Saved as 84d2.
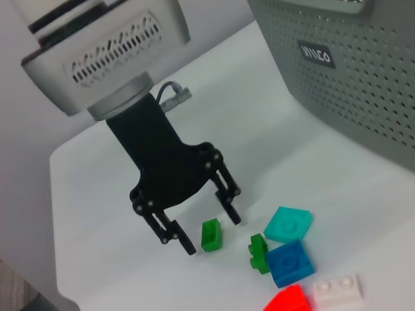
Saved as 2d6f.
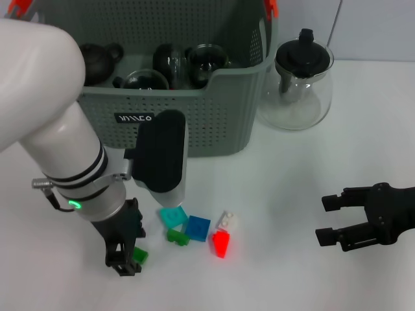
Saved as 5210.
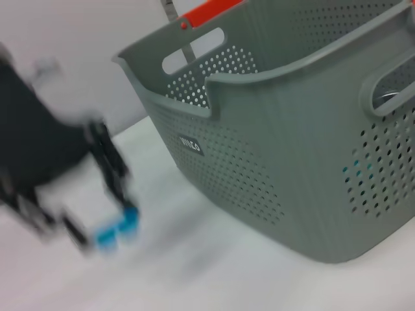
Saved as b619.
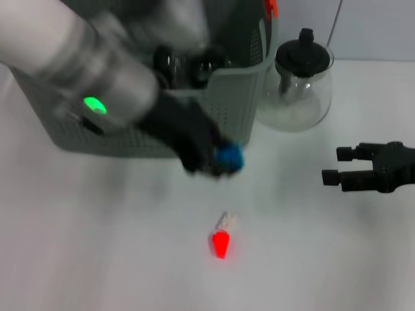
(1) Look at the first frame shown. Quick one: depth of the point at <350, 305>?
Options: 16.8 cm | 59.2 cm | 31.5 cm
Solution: 31.5 cm
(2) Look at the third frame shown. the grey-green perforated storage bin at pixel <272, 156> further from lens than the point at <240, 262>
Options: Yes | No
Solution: No
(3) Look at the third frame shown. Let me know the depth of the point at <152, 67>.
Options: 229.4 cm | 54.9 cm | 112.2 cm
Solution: 54.9 cm
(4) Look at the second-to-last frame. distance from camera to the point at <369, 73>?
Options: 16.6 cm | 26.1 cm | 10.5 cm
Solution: 26.1 cm
